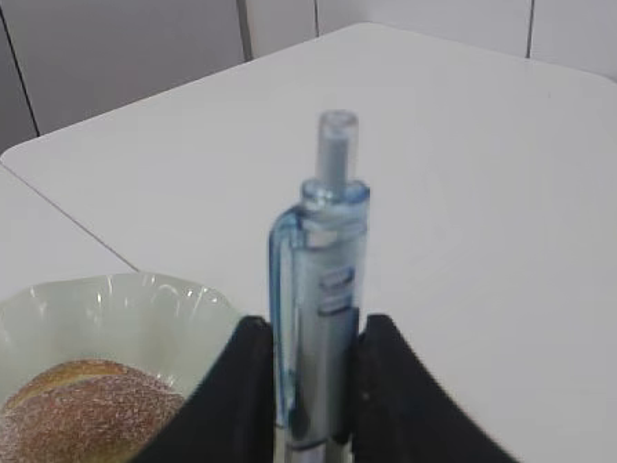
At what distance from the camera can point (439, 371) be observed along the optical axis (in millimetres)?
439

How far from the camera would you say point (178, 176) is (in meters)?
0.687

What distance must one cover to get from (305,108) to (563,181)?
1.048 ft

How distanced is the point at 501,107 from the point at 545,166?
0.478ft

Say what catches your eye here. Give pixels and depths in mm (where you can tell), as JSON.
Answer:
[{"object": "bread", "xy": [68, 434], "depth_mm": 341}, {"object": "wavy green plate", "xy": [137, 304], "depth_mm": 451}, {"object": "clear blue pen", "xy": [322, 289]}]

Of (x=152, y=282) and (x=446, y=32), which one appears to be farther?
(x=446, y=32)

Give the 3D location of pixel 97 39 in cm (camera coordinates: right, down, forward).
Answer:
(-37.3, -34.0, 119.2)

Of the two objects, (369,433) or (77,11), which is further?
(77,11)

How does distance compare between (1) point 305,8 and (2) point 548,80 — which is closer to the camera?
(2) point 548,80

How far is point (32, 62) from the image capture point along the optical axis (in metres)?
1.162

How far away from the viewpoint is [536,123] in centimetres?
72.3

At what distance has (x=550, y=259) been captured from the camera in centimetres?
52.6

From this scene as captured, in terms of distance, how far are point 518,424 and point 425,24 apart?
0.721m

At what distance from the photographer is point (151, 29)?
1227mm

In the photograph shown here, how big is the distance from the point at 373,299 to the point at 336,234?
0.409 meters

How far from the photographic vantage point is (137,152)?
0.741 meters

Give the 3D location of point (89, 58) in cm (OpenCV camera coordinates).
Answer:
(-39.1, -30.8, 120.3)

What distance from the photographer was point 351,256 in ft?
0.342
